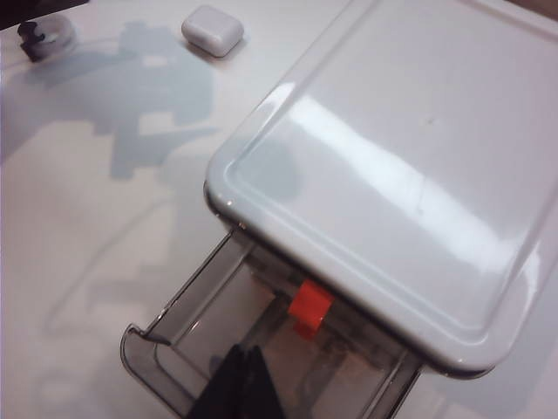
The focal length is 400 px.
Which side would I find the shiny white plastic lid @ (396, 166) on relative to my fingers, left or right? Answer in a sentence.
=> Relative to my fingers, the shiny white plastic lid @ (396, 166) is on my right.
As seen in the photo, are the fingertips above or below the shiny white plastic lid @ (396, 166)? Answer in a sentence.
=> In the photo, the fingertips are below the shiny white plastic lid @ (396, 166).
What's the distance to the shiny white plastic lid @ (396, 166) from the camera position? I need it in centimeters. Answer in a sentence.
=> The scene depth at the shiny white plastic lid @ (396, 166) is 17.0 cm.
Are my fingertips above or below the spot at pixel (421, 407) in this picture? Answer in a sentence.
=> The fingertips appear above the spot at pixel (421, 407) in the picture.
